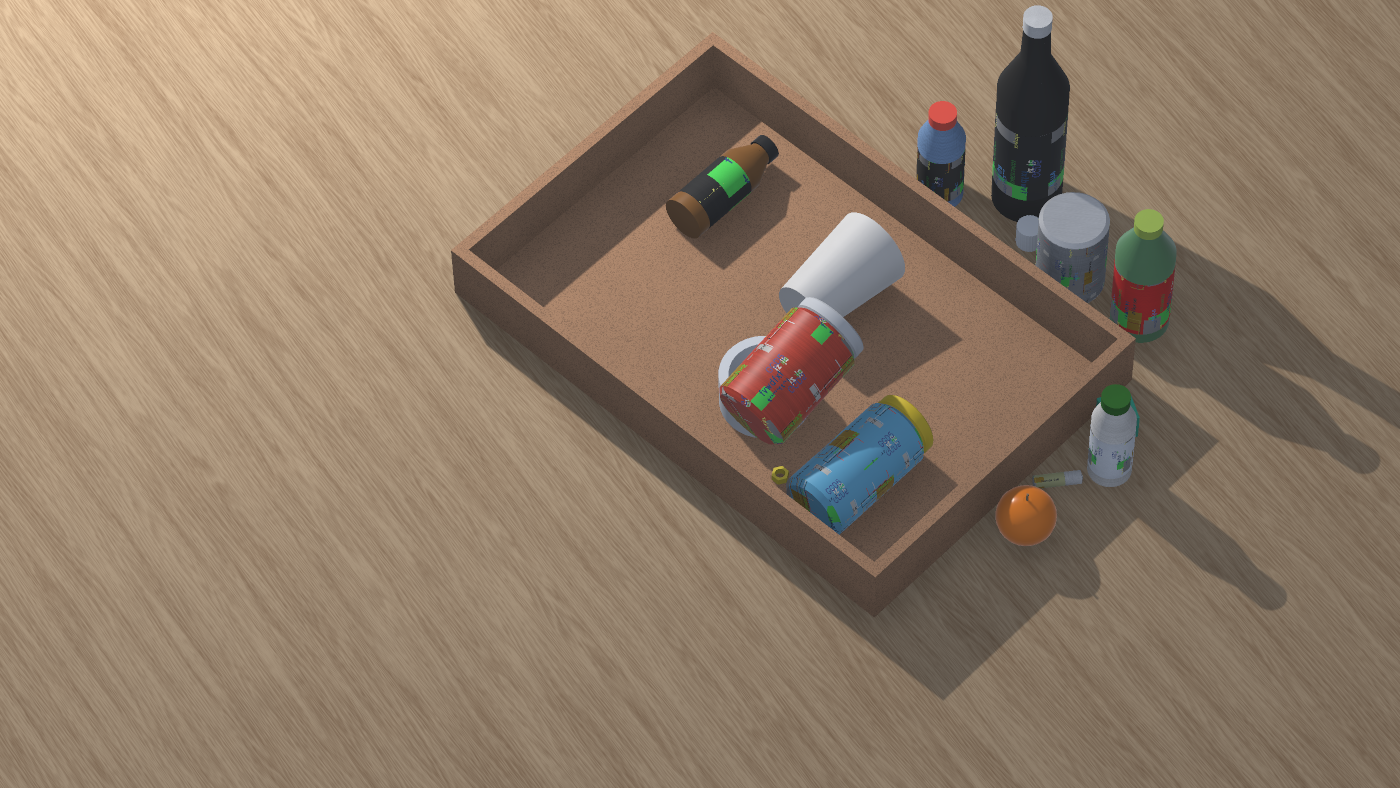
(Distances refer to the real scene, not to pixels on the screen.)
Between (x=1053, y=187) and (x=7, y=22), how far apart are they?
1.176 m

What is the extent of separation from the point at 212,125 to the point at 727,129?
0.560 metres

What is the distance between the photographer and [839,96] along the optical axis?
5437 mm

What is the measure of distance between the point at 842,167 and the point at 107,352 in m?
0.807

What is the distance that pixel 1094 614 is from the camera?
505.0cm

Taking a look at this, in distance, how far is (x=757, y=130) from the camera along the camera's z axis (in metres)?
5.408

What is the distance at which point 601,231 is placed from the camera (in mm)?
5333

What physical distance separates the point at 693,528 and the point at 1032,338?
42.6 centimetres

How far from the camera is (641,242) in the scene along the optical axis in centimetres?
532.4

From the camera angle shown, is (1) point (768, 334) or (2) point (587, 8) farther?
(2) point (587, 8)

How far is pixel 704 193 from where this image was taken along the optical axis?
5297 mm

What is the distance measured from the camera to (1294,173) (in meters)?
5.367

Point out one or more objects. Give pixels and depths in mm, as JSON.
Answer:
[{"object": "cup", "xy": [847, 267], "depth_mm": 5204}]

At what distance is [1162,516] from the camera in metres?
5.117

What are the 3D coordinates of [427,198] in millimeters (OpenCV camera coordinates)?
(-293, -210, 5366)

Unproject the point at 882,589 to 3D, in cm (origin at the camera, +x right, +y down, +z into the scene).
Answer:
(18.4, 19.7, 502.4)

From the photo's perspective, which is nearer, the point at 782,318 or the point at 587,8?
the point at 782,318
